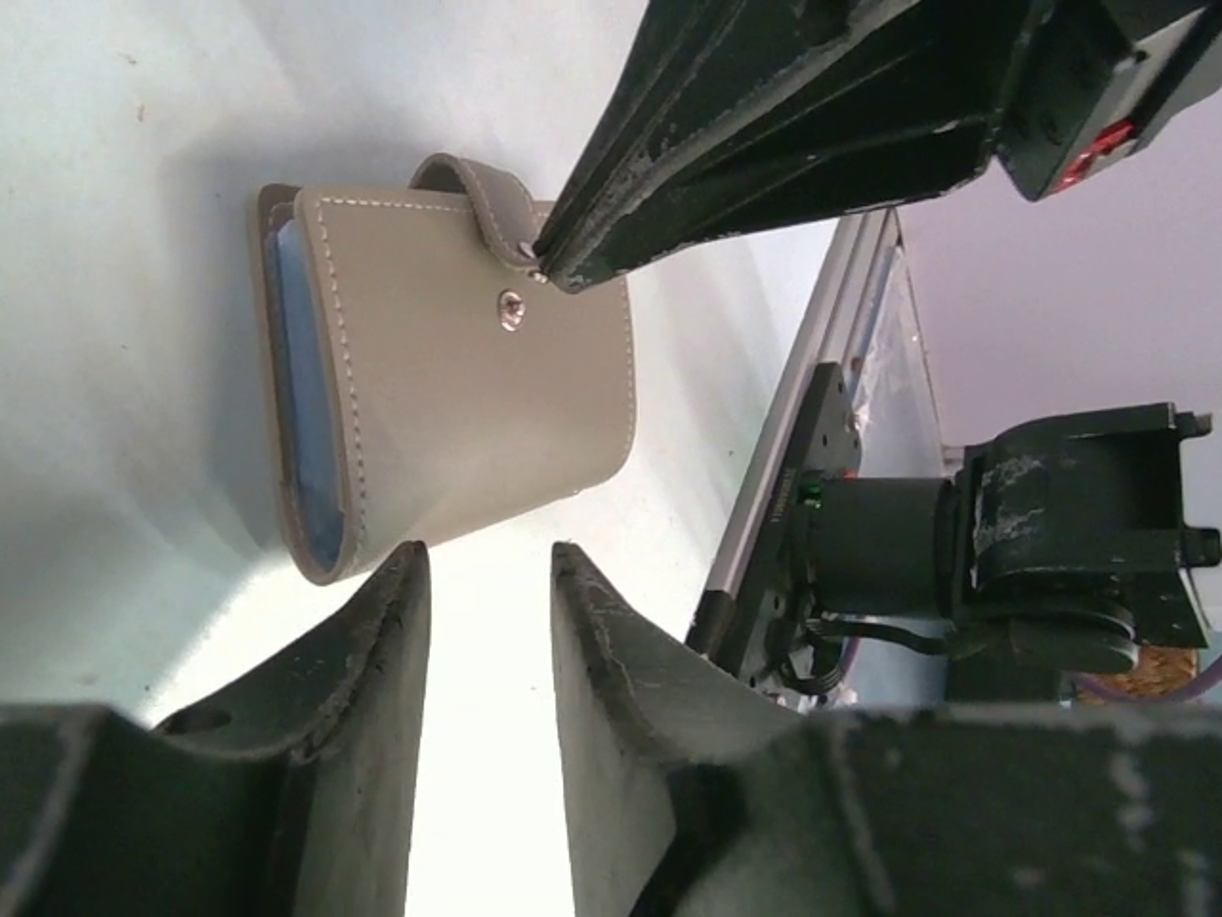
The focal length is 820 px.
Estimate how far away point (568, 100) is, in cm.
24.7
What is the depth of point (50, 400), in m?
0.128
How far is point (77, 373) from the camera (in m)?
0.131
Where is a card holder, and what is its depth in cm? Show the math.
Pixel: (449, 371)
Edge pixels: (423, 163), (470, 532)
Apparent size = √((470 − 423)² + (532 − 163)²) = 372 px
Real size ≈ 8.1 cm
Distance from the camera = focal length × real size / apparent size = 820 × 8.1 / 372 = 17.9 cm
